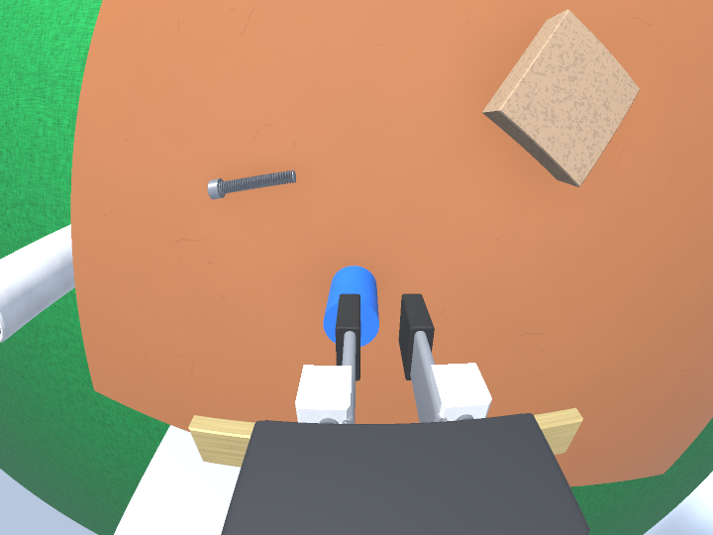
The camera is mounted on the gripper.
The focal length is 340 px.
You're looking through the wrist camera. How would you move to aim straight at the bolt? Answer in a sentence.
The offset is 7.5 centimeters to the left and 5.4 centimeters up.
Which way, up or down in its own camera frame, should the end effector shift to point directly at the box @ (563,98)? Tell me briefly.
Looks like up.
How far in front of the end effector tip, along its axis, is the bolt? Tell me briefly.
6.0 centimeters more.
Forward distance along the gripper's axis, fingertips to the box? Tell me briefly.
3.7 centimeters along the approach axis.
